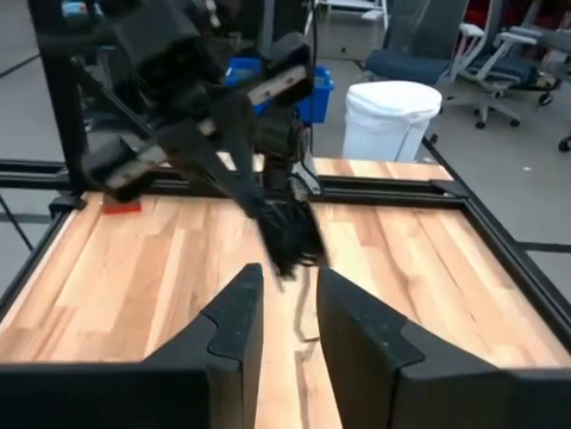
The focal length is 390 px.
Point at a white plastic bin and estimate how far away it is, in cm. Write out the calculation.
Pixel: (391, 106)
Edges: (345, 117), (428, 123)
Size in pixels = √((428 − 345)² + (123 − 117)²) = 83 px
Real size ≈ 38.2 cm
Depth = focal length × real size / size in pixels = 390 × 38.2 / 83 = 179.5 cm
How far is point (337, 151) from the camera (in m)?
2.563
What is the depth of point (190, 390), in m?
0.035
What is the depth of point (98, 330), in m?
0.472
